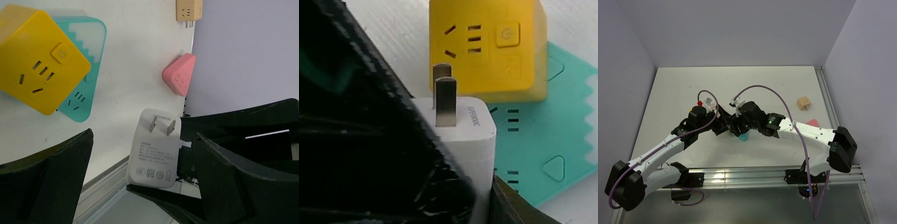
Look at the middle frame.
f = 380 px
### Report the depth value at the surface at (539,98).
The camera is 0.235 m from the surface at (539,98).

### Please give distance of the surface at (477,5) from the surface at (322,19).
0.150 m or so.

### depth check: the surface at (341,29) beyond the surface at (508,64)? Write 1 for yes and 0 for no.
0

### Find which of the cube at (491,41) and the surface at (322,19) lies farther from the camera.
The cube at (491,41) sits farther back.

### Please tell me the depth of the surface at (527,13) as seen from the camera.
Roughly 0.201 m from the viewpoint.

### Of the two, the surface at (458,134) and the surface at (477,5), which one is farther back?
The surface at (477,5).

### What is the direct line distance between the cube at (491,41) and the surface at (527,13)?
0.023 m

